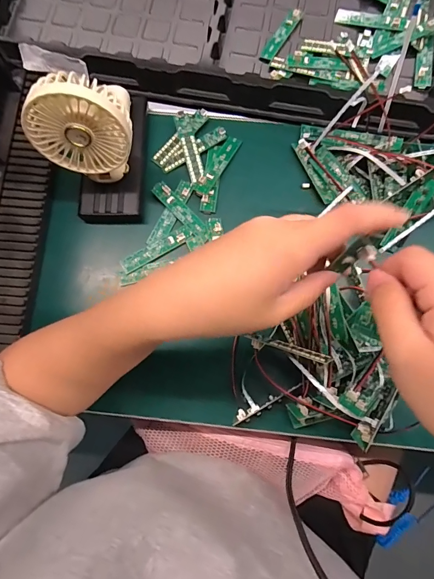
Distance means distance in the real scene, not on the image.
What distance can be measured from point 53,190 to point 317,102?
312mm

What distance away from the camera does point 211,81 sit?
40.0 centimetres

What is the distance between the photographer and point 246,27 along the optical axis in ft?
1.437

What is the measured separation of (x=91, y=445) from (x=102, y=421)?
0.113ft

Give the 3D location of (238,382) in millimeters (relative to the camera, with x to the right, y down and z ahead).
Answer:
(22, 94, 353)

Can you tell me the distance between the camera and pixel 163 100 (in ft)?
1.379

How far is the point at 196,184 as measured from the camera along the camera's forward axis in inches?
15.64

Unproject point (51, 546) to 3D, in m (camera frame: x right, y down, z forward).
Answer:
(-0.096, 0.148, 0.203)

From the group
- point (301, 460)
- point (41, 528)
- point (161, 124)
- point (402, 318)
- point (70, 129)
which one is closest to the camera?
point (402, 318)

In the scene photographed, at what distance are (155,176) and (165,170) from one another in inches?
0.55

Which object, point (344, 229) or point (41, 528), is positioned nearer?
point (344, 229)

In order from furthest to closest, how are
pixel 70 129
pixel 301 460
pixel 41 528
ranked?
pixel 301 460
pixel 70 129
pixel 41 528

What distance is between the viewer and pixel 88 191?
381 millimetres

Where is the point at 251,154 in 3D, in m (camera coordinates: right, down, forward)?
(0.040, -0.157, 0.408)

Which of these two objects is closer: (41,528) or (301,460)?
(41,528)

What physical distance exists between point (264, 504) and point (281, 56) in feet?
1.629

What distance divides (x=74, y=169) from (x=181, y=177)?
11.8 cm

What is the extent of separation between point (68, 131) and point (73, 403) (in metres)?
0.231

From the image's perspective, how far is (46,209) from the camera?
1.269 feet

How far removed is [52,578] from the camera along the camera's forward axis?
18.1cm

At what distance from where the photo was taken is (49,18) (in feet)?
1.441

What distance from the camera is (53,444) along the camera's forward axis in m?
0.259

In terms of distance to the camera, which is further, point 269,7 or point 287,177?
point 269,7
